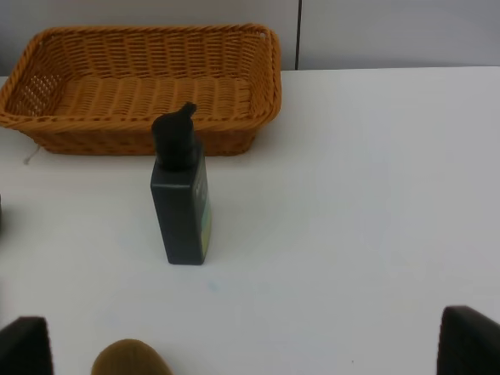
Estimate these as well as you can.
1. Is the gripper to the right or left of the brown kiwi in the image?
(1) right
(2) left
(1)
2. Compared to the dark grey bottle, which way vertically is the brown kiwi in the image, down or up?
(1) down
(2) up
(1)
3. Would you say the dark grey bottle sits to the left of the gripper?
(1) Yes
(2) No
(1)
